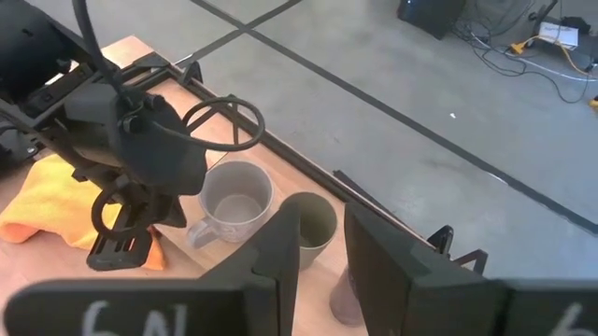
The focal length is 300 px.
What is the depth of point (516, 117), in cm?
224.0
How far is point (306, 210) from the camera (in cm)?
39.8
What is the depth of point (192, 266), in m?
0.492
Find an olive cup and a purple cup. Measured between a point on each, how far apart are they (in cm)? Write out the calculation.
Olive cup: pixel (311, 222), depth ≈ 40.5 cm
Purple cup: pixel (345, 301), depth ≈ 40.3 cm
Difference across the image ≈ 11.4 cm
Depth difference = 40.5 - 40.3 = 0.2 cm
Straight-line distance = sqrt(difference across the image^2 + depth difference^2) = sqrt(11.4^2 + 0.2^2) = 11.4 cm
